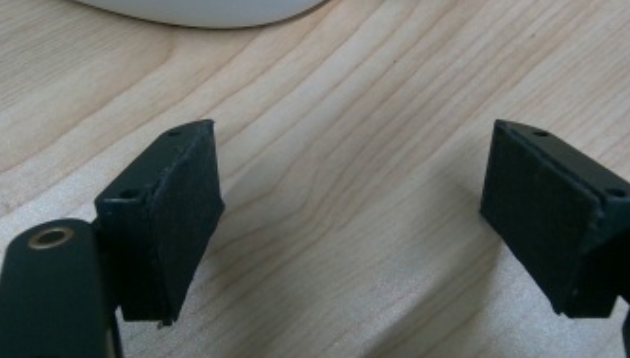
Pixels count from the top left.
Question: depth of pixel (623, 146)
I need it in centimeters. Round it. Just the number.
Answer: 11

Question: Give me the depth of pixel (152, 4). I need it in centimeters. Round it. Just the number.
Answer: 12

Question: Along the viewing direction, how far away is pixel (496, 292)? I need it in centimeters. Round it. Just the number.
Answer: 10

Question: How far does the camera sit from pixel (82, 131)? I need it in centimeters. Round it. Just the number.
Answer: 11

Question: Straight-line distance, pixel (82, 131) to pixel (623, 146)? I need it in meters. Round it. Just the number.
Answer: 0.15

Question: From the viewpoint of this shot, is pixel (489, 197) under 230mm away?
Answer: Yes

